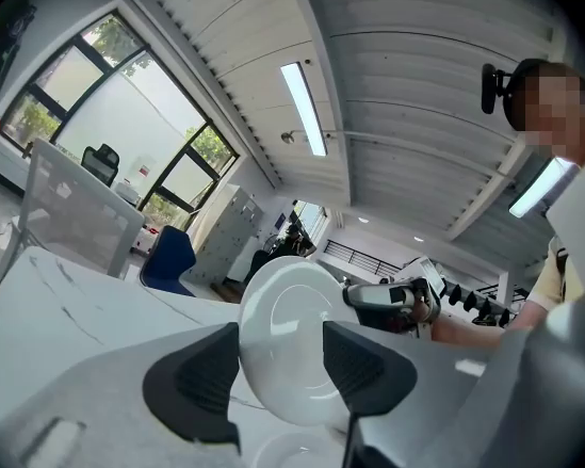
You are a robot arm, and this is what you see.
What depth would a depth sensor at the camera report for the spot at (248, 167) in feet? Tell me briefly.
Answer:
10.5 feet.
So how far away from us is the spot at (363, 204) in this picture in feet? Tell me briefly.
Answer:
Roughly 10.0 feet.
Which is closer to the camera if you compare the spot at (345, 114) and the spot at (184, 167)? Tell me briefly.
Answer:
The spot at (345, 114).
Give the 3D distance separating the spot at (248, 167) and the spot at (184, 167). Give it in feet. Tell me briefly.
Answer:
Approximately 4.2 feet.
Of the two, the spot at (351, 236) and the spot at (187, 273), which is closest to the camera? Tell me briefly.
Answer:
The spot at (187, 273), I think.
From this vantage point, how far off is the spot at (214, 287) in feet? Tell me briefly.
Answer:
Somewhere near 8.9 feet.
